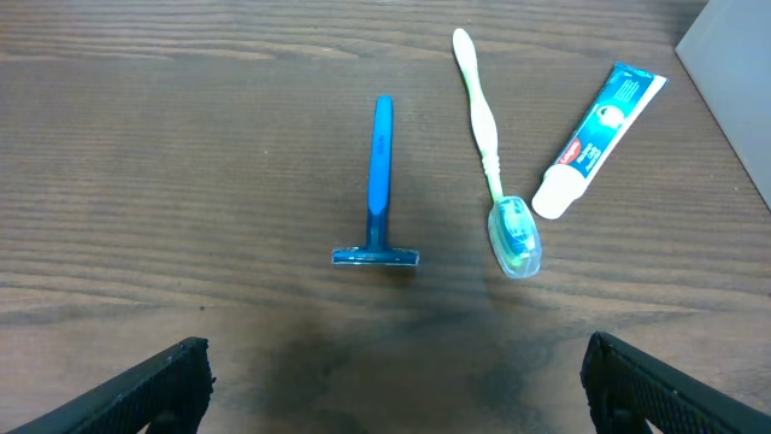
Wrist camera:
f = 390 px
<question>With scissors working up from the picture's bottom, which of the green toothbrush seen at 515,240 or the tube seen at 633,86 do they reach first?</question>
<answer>The green toothbrush.</answer>
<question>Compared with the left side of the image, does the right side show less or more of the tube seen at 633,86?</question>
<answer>More.</answer>
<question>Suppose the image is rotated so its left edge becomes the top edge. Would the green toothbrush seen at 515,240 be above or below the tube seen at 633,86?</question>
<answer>Above.</answer>
